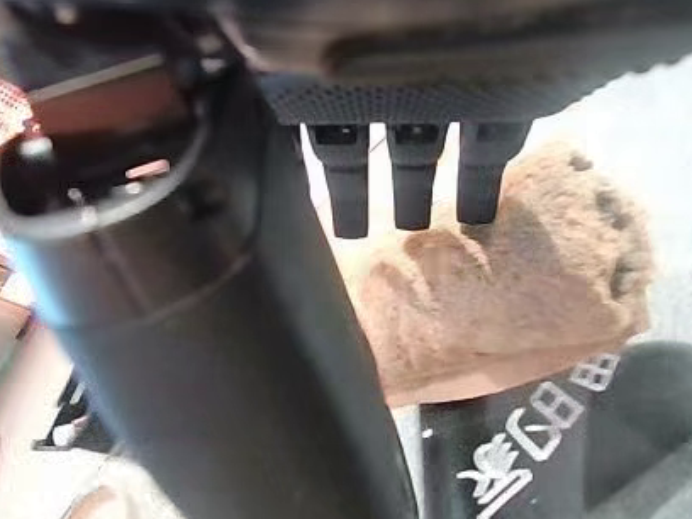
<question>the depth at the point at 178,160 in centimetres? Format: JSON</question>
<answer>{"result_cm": 6.1}</answer>
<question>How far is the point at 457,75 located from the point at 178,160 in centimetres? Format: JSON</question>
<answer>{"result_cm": 3.6}</answer>
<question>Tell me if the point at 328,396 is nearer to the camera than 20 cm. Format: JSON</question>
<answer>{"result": true}</answer>
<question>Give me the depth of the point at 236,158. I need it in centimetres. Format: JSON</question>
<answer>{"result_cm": 6.5}</answer>
